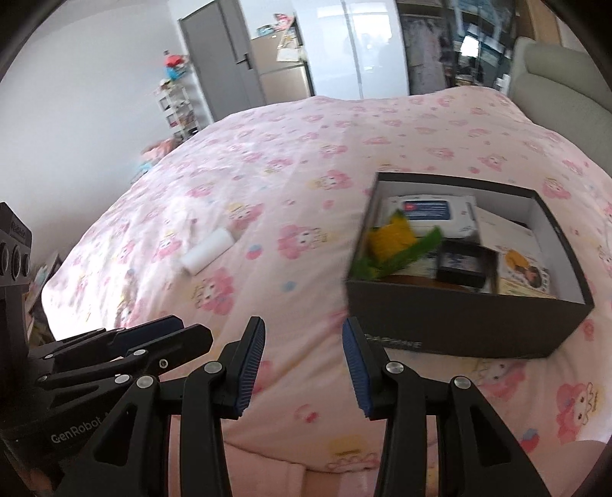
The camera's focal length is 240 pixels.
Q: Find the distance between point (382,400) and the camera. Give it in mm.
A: approximately 65 mm
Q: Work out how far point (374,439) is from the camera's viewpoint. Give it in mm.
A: approximately 186 mm
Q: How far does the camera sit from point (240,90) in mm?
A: approximately 2154 mm
